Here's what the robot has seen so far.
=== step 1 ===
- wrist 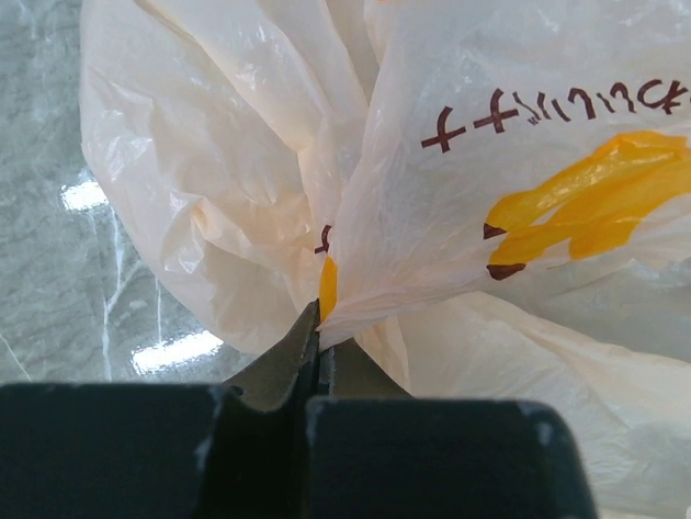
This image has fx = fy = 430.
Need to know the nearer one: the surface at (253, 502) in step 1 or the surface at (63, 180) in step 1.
the surface at (253, 502) in step 1
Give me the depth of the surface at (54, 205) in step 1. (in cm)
22.7 cm
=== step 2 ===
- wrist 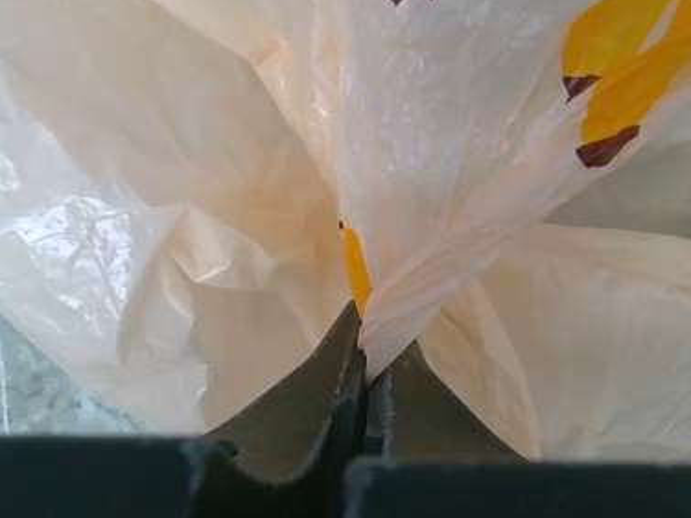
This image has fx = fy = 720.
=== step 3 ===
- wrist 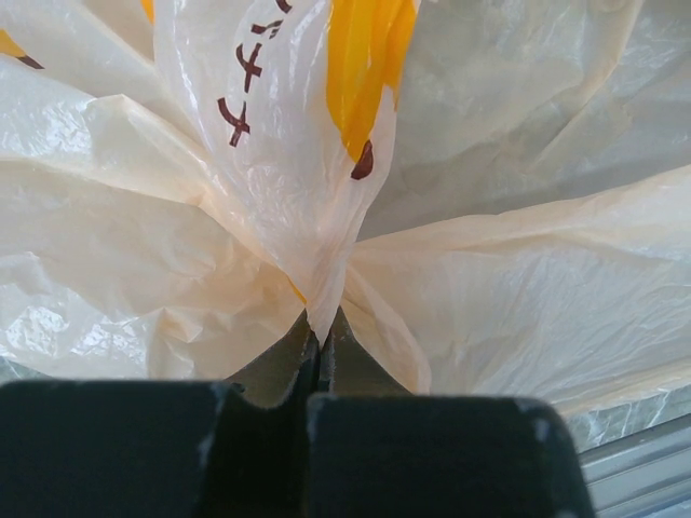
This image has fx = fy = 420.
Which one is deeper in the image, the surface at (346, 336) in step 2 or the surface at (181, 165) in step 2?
the surface at (181, 165) in step 2
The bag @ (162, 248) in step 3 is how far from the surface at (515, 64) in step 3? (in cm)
20.1 cm
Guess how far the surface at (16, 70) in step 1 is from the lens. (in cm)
21.5 cm
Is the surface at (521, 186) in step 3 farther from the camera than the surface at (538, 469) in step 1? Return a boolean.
true
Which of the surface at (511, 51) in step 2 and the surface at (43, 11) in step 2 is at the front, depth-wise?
the surface at (511, 51) in step 2
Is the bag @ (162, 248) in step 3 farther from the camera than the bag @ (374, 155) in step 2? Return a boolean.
true
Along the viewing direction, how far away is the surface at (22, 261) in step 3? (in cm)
20.6 cm
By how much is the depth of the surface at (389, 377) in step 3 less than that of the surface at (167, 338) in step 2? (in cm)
12.6 cm
